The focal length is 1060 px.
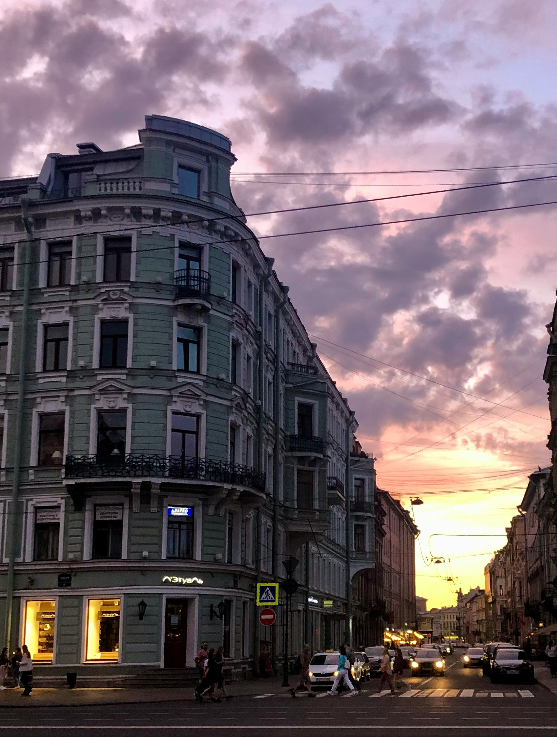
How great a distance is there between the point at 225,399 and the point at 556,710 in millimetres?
23243

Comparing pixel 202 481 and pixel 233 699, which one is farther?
pixel 202 481

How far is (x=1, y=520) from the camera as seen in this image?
143ft

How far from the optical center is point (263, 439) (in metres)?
53.7

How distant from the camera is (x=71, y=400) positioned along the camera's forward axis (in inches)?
1720

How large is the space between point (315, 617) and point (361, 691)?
93.7 ft

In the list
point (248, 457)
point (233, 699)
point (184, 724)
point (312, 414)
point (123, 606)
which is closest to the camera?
point (184, 724)

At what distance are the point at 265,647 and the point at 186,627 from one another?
7.93 m

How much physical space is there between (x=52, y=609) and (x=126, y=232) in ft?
50.9

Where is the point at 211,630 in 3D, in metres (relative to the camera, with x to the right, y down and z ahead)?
(-2.69, 10.56, 42.67)

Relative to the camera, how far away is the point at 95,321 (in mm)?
44113

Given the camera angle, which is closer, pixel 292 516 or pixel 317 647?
pixel 292 516

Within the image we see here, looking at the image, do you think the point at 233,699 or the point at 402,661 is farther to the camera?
the point at 402,661

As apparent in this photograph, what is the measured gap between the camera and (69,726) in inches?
895

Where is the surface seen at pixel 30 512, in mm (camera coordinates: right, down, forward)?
(-9975, 5798, 43250)

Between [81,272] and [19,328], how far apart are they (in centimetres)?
351

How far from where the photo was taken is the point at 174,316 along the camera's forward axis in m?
44.1

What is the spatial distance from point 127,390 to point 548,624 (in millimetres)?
45627

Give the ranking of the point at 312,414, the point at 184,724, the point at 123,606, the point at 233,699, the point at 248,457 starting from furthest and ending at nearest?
the point at 312,414 → the point at 248,457 → the point at 123,606 → the point at 233,699 → the point at 184,724

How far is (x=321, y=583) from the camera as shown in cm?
7008

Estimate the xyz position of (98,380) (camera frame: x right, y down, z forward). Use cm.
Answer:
(-730, 51, 4345)

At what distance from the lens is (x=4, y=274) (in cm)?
4600

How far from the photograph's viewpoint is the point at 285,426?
5958 cm
